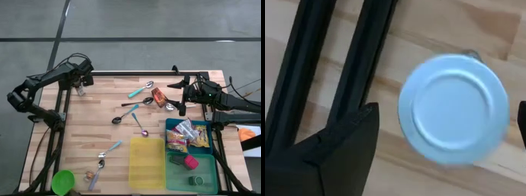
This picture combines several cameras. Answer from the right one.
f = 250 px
Judging by the image, how wide do you think the white-lidded jar at pixel (453, 110) is? Use millimeters. Just the number.
Answer: 44
